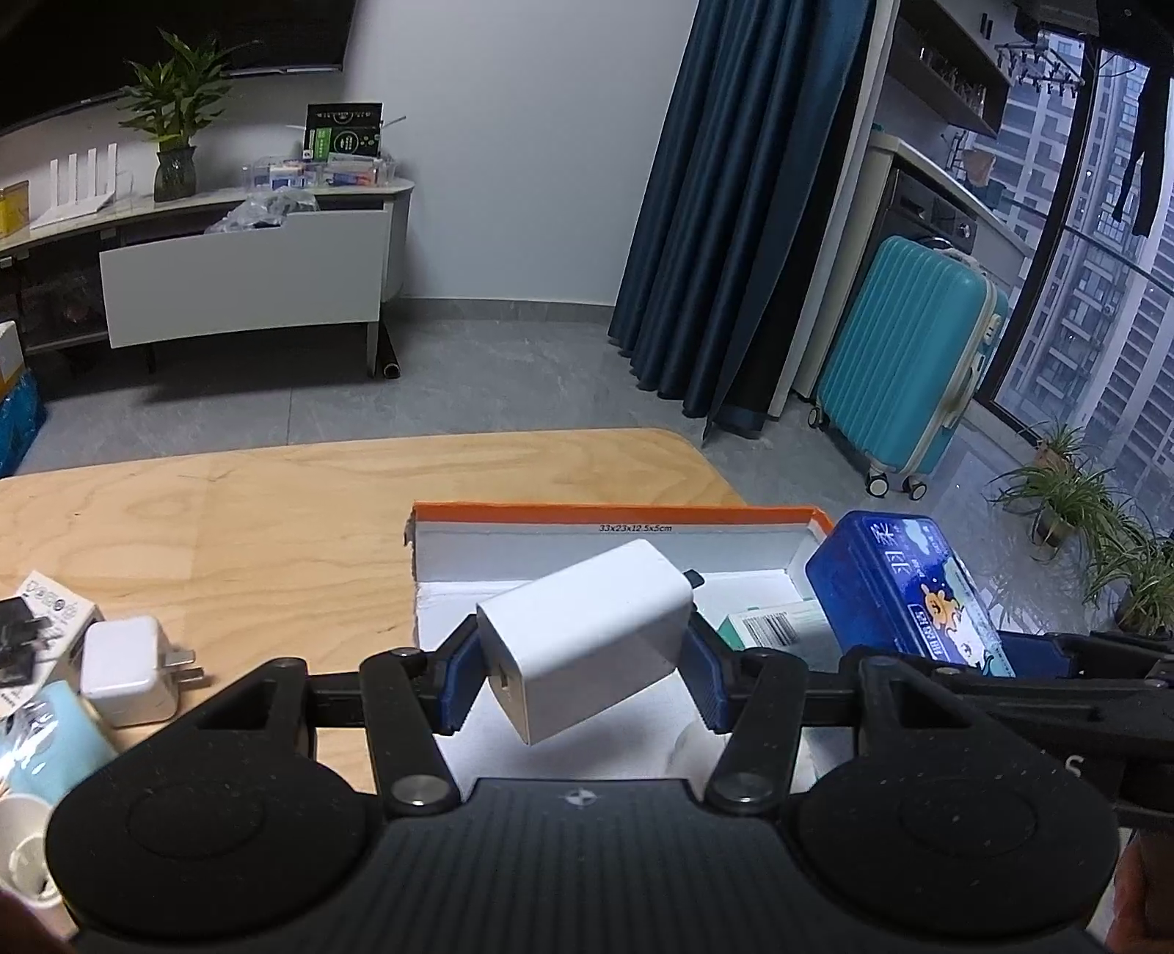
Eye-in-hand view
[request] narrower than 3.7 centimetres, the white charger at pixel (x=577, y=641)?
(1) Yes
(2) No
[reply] (2) No
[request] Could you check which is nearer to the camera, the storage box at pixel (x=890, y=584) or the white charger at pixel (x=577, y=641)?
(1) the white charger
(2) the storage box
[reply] (1) the white charger
